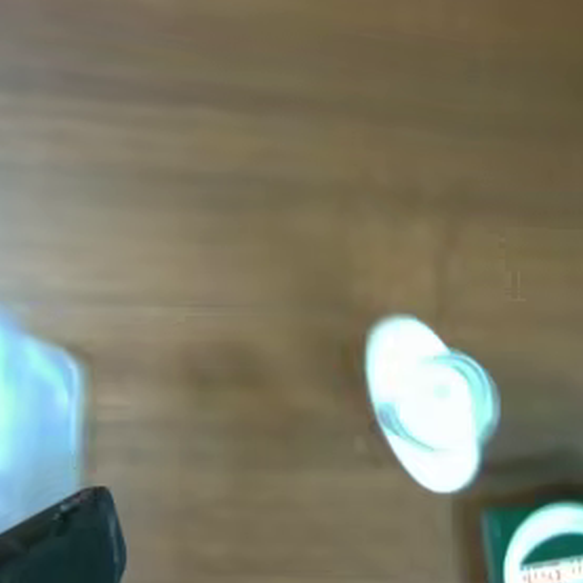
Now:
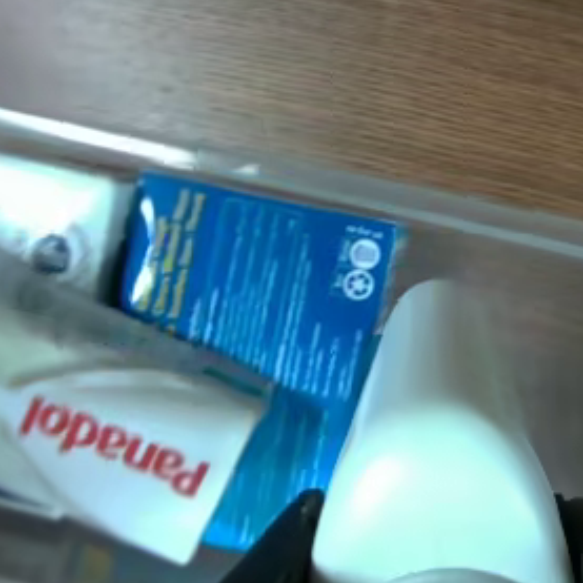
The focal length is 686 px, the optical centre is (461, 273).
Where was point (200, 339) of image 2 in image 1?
out of view
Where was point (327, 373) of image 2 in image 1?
out of view
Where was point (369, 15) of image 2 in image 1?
out of view
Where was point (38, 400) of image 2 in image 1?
out of view
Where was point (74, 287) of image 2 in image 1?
out of view
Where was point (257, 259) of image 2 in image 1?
out of view
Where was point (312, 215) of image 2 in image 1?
out of view
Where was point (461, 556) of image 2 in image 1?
out of view
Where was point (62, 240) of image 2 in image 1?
out of view
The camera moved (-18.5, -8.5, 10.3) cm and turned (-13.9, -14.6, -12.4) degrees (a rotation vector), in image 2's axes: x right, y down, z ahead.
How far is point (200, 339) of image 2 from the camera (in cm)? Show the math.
Match in image 1: out of view, so can't triangulate
Depth ≈ 20.3 cm
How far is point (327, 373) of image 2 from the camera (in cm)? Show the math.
Match in image 1: out of view, so can't triangulate
Depth ≈ 20.2 cm
